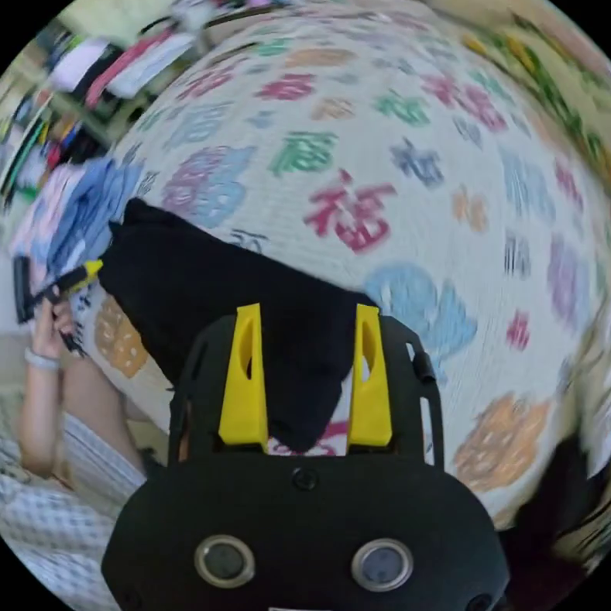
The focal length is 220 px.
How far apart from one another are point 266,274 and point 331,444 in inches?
7.57

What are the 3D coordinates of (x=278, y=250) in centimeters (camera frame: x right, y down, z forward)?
(-3.0, -6.0, 23.2)

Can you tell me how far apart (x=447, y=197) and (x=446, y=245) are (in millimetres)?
63

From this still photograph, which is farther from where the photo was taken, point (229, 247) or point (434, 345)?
point (229, 247)

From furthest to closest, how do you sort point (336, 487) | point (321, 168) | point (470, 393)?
point (321, 168) → point (470, 393) → point (336, 487)

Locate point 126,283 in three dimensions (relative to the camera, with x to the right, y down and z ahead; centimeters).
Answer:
(-26.5, -3.3, 25.8)

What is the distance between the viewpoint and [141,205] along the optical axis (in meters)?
0.28

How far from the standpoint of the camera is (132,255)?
0.865ft

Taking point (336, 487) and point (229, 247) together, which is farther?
point (229, 247)

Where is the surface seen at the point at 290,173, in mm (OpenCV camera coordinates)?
(-19, -163, 242)

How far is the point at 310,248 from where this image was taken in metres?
0.23

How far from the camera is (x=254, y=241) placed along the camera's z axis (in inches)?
9.44

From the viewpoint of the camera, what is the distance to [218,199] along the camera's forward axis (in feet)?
0.85

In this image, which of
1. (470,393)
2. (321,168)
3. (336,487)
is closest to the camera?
(336,487)

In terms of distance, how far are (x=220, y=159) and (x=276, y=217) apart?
15.1 cm

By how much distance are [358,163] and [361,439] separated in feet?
0.90

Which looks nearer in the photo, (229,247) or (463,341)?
(463,341)

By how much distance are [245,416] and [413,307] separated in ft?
0.62

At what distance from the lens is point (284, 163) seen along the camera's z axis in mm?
246

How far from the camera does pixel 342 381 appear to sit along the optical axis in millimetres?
203

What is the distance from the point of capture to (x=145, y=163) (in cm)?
30.9

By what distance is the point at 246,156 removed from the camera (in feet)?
0.85

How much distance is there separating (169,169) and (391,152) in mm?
350
